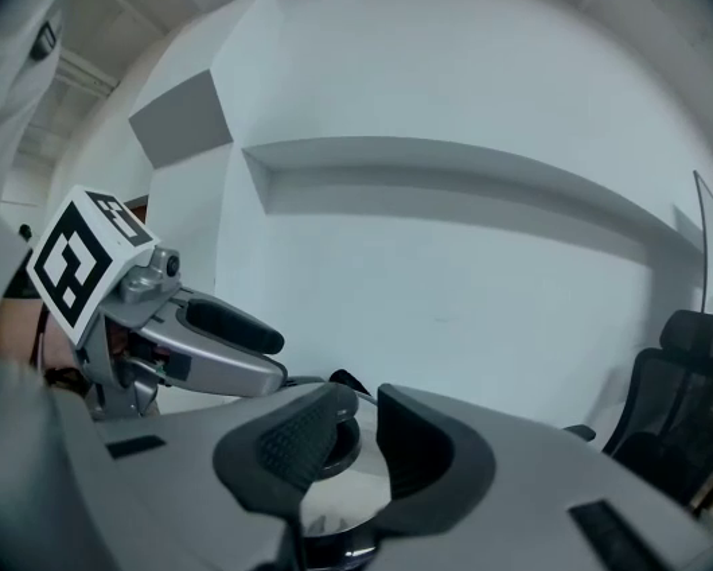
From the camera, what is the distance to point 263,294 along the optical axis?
0.630 m

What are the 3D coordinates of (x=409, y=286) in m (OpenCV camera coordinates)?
(0.151, 0.002, 0.565)

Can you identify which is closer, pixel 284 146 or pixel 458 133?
pixel 458 133

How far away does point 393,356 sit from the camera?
0.579 m

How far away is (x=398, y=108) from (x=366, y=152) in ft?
0.451

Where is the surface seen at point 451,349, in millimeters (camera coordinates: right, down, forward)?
(281, 191, 553)

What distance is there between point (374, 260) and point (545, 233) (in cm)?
56.4

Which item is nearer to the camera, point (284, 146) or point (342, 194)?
point (284, 146)

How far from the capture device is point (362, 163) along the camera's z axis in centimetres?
53.9

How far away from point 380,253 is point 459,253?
0.230 meters

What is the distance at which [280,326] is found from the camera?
62.6 centimetres

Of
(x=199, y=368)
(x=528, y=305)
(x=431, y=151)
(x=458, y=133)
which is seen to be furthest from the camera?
(x=528, y=305)

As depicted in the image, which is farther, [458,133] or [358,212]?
[358,212]

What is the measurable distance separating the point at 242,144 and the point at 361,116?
12.61 inches

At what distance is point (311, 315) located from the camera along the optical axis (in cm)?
60.9

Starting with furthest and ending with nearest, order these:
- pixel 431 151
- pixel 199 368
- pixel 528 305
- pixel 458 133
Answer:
pixel 528 305, pixel 431 151, pixel 458 133, pixel 199 368

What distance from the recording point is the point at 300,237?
604mm

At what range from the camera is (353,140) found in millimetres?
423

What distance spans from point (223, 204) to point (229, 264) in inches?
6.10

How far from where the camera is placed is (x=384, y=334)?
1.904ft

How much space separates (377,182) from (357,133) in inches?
6.86

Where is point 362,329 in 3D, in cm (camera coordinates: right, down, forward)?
(1.7, 12.9, 58.9)

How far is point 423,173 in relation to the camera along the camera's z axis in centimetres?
53.9
